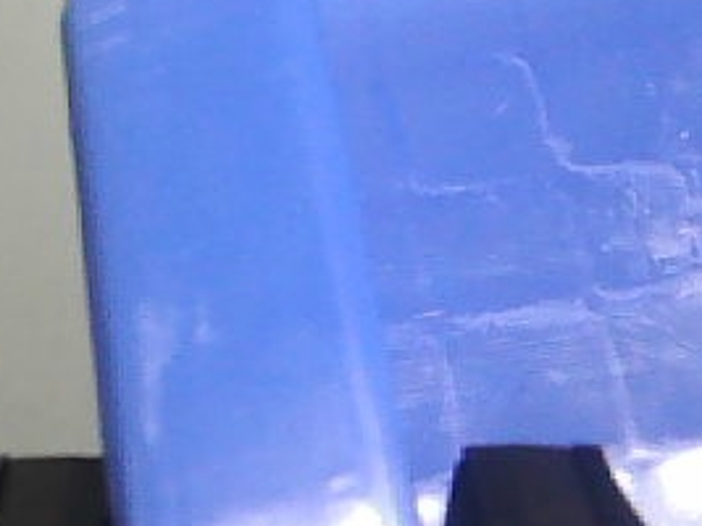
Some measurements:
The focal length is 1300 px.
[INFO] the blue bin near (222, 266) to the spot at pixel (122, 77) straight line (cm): 2
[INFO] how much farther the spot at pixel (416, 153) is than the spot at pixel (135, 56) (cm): 18
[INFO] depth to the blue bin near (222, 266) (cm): 11
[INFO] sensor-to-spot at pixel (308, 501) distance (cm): 10
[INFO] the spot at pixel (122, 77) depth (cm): 12
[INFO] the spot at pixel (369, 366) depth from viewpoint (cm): 11
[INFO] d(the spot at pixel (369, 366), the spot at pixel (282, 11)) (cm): 3
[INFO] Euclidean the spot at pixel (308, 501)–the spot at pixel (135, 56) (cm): 4
